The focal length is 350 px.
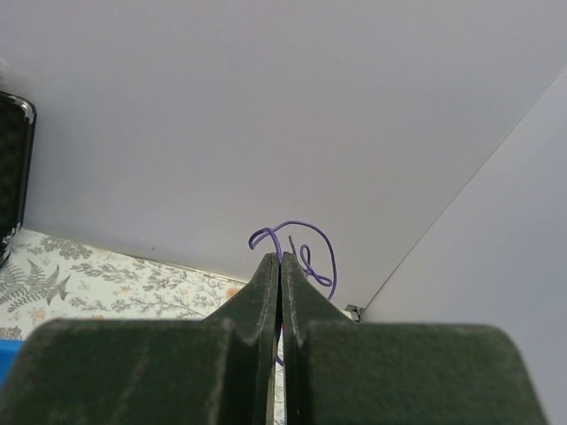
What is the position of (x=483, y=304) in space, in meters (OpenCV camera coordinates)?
(0.287, 0.126, 0.496)

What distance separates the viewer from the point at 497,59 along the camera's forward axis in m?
0.476

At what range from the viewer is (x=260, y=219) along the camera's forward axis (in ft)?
2.032

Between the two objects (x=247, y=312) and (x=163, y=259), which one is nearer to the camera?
(x=247, y=312)

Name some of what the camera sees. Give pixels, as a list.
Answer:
- purple strand (333,254)

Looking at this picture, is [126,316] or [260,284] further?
[126,316]

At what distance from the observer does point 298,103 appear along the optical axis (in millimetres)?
503

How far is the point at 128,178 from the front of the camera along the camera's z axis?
0.559 metres

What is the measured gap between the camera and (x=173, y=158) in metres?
0.543

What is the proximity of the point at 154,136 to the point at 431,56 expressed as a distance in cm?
41.1

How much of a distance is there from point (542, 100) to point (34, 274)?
0.802m

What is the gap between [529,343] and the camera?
0.421 meters

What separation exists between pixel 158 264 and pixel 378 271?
1.414 feet

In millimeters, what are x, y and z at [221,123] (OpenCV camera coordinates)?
(-92, -138, 516)

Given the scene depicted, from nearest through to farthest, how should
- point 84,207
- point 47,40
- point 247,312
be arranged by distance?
1. point 247,312
2. point 47,40
3. point 84,207

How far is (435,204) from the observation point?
2.018 ft

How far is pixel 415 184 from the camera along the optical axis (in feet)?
1.937

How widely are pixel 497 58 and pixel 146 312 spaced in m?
0.640
